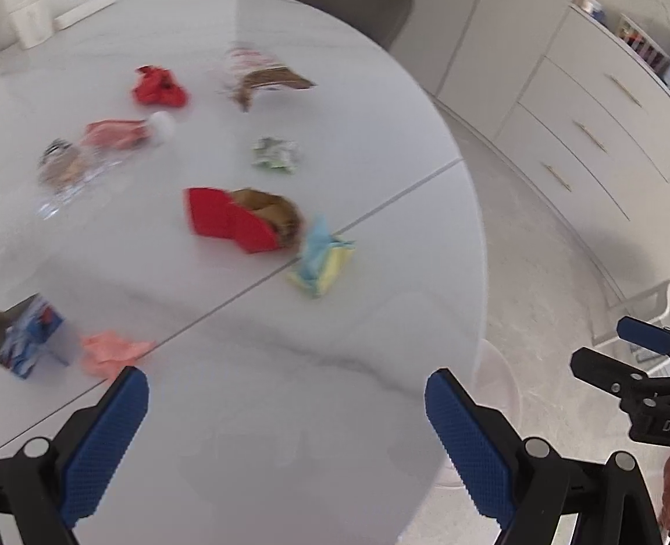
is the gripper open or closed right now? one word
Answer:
open
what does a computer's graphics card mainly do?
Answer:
renders images for the screen
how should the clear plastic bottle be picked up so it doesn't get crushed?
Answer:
grip it gently around the middle
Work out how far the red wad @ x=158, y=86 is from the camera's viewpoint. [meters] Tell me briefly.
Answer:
0.348 metres, roughly.
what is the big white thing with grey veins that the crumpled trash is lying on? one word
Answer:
table
